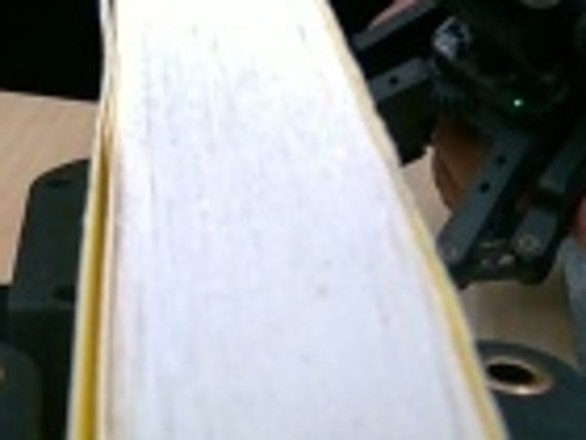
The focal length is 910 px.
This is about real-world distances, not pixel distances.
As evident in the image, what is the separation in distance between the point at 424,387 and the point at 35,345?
0.038 metres

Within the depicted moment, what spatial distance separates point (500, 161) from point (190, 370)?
9.19 inches

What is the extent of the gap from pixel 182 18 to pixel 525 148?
0.201 m

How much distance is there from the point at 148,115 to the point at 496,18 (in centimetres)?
20.4

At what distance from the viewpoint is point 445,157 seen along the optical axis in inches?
13.33

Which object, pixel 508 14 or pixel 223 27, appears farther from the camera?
pixel 508 14

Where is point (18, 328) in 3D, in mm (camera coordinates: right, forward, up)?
(-27, 86, -11)

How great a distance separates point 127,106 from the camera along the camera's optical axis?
94 mm

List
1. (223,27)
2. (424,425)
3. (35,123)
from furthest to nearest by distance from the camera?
(35,123)
(223,27)
(424,425)

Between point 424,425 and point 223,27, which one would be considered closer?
point 424,425

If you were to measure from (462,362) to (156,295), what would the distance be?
2.5 cm

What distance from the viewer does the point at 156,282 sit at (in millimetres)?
77

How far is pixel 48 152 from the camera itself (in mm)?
495

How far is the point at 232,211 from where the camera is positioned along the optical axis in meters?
0.084

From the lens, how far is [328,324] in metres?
0.075

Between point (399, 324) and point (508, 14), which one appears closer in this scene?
point (399, 324)

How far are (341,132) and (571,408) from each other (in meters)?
0.033

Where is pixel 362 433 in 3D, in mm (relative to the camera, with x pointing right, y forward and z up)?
(5, 67, -15)

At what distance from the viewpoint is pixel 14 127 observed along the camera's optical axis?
1.676ft

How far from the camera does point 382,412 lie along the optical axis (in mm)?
69

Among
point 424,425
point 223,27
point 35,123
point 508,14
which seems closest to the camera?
point 424,425

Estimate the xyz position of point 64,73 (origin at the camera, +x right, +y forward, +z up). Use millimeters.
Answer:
(-314, 1224, 202)

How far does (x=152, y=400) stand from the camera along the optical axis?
0.223ft
